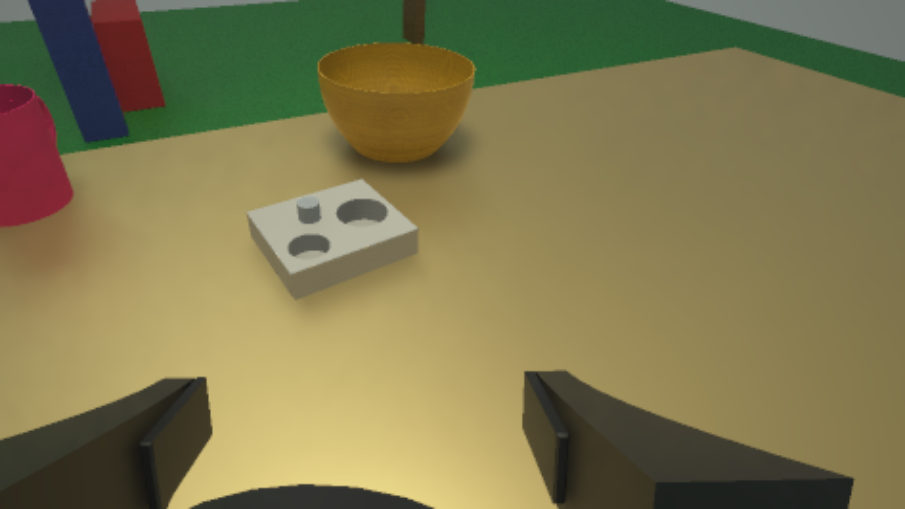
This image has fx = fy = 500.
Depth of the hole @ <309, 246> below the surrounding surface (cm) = 1.7
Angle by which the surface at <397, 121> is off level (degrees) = 79
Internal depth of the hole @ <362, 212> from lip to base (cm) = 2.3
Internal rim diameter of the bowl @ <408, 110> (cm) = 16.8
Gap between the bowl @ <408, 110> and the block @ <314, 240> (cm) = 6.3
